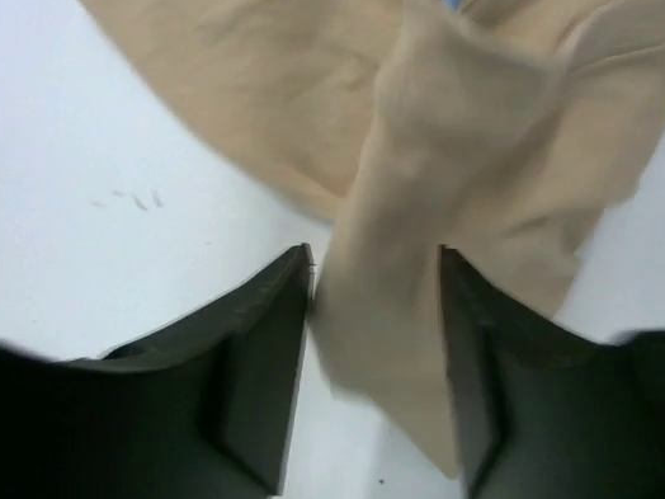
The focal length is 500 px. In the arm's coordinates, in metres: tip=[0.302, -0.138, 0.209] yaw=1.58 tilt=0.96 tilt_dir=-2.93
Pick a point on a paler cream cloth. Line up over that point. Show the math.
Paler cream cloth: at (234, 6)
Going straight down, the gripper lands at: (463, 241)
Error right in the picture ≈ -0.166 m
Error up in the picture ≈ 0.177 m
Picture right, in the arm's axes = (cos(yaw), sin(yaw)) = (cos(1.58), sin(1.58)) = (-0.009, 1.000)
Picture up, in the arm's axes = (-sin(yaw), cos(yaw)) = (-1.000, -0.009)
Move = error right · picture right + error up · picture up = -0.166 · (-0.009, 1.000) + 0.177 · (-1.000, -0.009) = (-0.176, -0.168) m
Goal = tip + move = (0.302, -0.138) + (-0.176, -0.168) = (0.126, -0.306) m
Length of the move = √((-0.176)² + (-0.168)²) = 0.243 m
Already lined up (within 0.02 m)? 0.243 ≥ 0.02, so no
